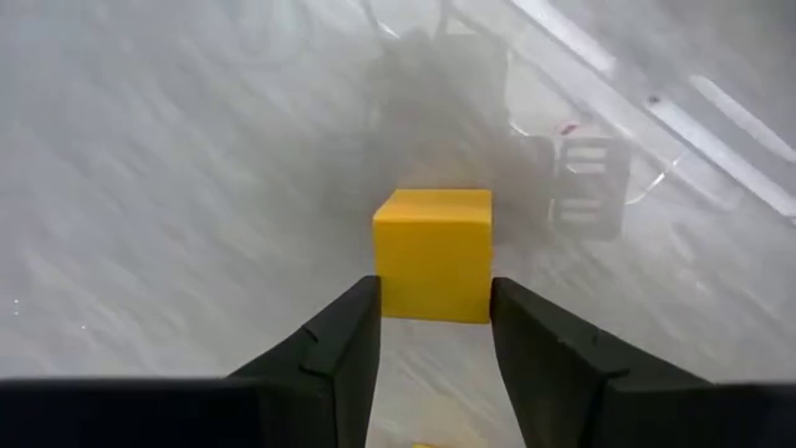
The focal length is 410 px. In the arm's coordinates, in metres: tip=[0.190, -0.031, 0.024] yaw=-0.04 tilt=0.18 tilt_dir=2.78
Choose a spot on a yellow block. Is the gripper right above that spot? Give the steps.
Yellow block: at (433, 254)
Spot straight below the gripper: (438, 292)
Offset right in the picture ≈ -0.001 m
Offset up in the picture ≈ 0.012 m
Picture right, in the arm's axes = (cos(yaw), sin(yaw)) = (cos(-0.04), sin(-0.04)) = (0.999, -0.040)
Picture up, in the arm's axes = (-sin(yaw), cos(yaw)) = (0.040, 0.999)
Move = offset right × picture right + offset up × picture up = -0.001 × (0.999, -0.040) + 0.012 × (0.040, 0.999) = (-0.001, 0.012) m
Goal = tip + move = (0.190, -0.031) + (-0.001, 0.012) = (0.189, -0.019) m
Distance to move = √((-0.001)² + 0.012²) = 0.012 m
Lined up (within 0.02 m)? 0.012 < 0.02, so yes
